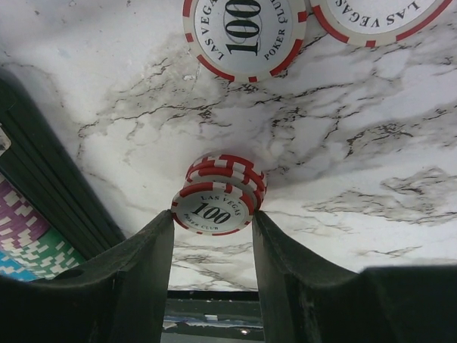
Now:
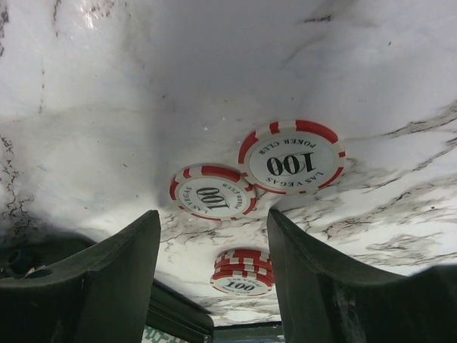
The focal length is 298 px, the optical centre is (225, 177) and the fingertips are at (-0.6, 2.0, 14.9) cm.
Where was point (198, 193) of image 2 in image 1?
[228, 9]
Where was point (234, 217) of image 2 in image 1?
[250, 84]
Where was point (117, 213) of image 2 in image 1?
[83, 39]
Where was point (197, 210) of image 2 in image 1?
[209, 49]
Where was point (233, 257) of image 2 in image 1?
[219, 159]
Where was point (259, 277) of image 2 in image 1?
[244, 196]
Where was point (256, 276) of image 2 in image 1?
[241, 194]
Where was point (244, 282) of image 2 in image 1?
[221, 204]
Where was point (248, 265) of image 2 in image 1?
[238, 171]
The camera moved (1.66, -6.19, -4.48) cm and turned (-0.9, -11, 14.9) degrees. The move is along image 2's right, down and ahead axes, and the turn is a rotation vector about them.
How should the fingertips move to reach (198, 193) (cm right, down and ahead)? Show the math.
In image 1: (228, 9)
Lens distortion: small
Without the rotation = (228, 9) rotated by (0.9, 11, -14.9) degrees = (241, -1)
Parallax in y = -1 - 193 = -194 px
Pixels from centre = -1 - 177 = -178 px
Depth = (focal length * move down - pixels from centre * move ahead) / parallax = (298 * (-6.19) - (-178) * (-4.48)) / (-194) = (-1844.62 - 797.44) / (-194) = -2642.06 / (-194) = 13.6 cm
Right of the camera = (x - centre x) * depth / focal length = (198 - 225) * 13.6 / 298 = -1.2 cm
Down from the camera = (y - centre y) * depth / focal length = (193 - 177) * 13.6 / 298 = 0.7 cm
From the fingertips = (right, down, depth) - fingertips = (-1.2, 0.7, 13.6) - (-0.6, 2.0, 14.9) = (-0.6, -1.3, -1.3) cm
Between the fingers? maybe
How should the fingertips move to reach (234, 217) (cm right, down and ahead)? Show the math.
In image 1: (250, 84)
Lens distortion: small
Without the rotation = (250, 84) rotated by (0.9, 11, -14.9) degrees = (282, 65)
Parallax in y = 65 - 217 = -152 px
Pixels from centre = 65 - 177 = -112 px
Depth = (focal length * move down - pixels from centre * move ahead) / parallax = (298 * (-6.19) - (-112) * (-4.48)) / (-152) = (-1844.62 - 501.76) / (-152) = -2346.38 / (-152) = 15.4 cm
Right of the camera = (x - centre x) * depth / focal length = (234 - 225) * 15.4 / 298 = 0.5 cm
Down from the camera = (y - centre y) * depth / focal length = (217 - 177) * 15.4 / 298 = 2.1 cm
From the fingertips = (right, down, depth) - fingertips = (0.5, 2.1, 15.4) - (-0.6, 2.0, 14.9) = (1.1, 0.1, 0.5) cm
Between the fingers? yes
